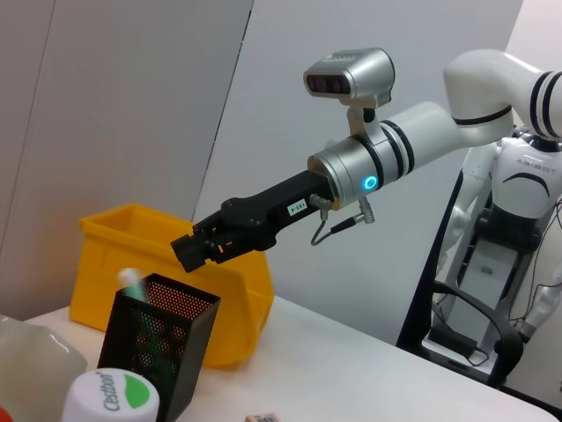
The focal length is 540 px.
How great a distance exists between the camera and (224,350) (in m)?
0.576

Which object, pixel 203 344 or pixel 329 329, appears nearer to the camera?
pixel 203 344

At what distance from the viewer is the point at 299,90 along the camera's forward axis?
34.25 inches

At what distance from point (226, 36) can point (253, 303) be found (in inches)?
16.52

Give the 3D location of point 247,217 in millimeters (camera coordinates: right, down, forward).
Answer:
(-31, 6, 508)

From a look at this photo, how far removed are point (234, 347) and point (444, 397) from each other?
302 millimetres

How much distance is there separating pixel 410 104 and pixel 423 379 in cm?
40.9

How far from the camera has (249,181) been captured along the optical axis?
90.6 centimetres

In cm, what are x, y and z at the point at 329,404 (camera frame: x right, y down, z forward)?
(5.3, 21.2, 59.1)

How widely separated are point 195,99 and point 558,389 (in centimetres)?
260.0

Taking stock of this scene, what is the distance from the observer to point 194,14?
2.392ft

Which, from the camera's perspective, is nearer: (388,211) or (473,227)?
(388,211)

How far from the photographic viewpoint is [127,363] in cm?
44.5

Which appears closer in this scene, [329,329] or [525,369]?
[329,329]

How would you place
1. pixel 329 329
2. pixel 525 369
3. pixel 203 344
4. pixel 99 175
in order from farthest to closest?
1. pixel 525 369
2. pixel 329 329
3. pixel 99 175
4. pixel 203 344

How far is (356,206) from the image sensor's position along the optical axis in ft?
2.881

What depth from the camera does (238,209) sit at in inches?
20.19

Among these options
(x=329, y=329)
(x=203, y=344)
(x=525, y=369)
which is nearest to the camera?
(x=203, y=344)

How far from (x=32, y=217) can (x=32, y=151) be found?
0.076 meters

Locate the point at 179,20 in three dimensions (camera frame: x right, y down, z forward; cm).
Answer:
(-13.2, -24.7, 70.1)

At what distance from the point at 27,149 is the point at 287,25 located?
0.474 m

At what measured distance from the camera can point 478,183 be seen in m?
2.265

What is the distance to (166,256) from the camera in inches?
21.95
